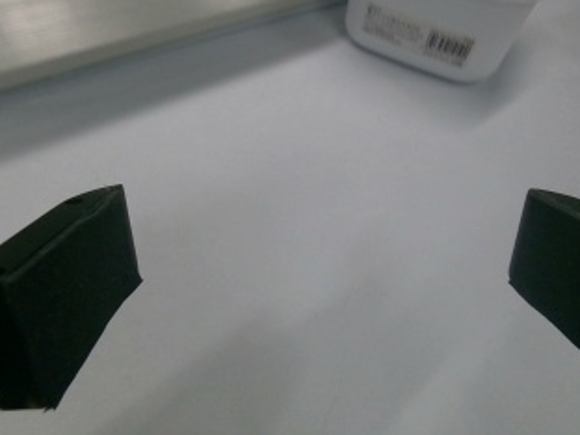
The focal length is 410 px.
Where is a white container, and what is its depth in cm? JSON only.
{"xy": [445, 30], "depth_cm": 23.6}
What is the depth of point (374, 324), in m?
0.148
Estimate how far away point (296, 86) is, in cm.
23.8
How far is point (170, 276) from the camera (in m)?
0.150
